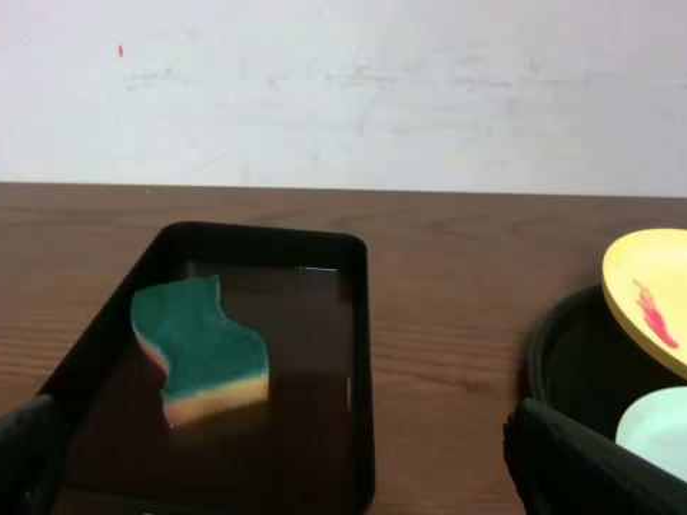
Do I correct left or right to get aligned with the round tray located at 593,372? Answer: Right
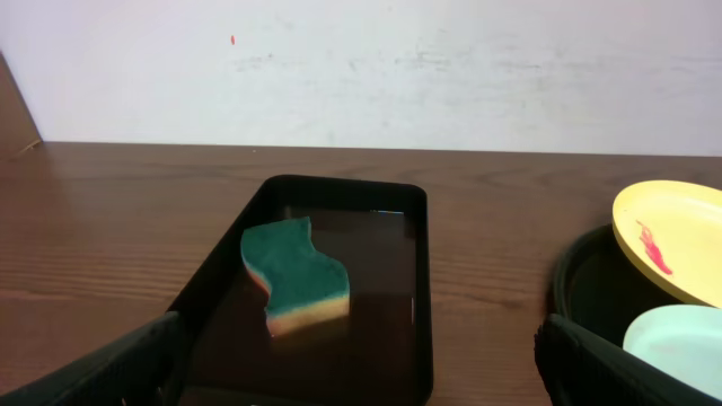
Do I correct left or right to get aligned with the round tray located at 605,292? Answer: Right
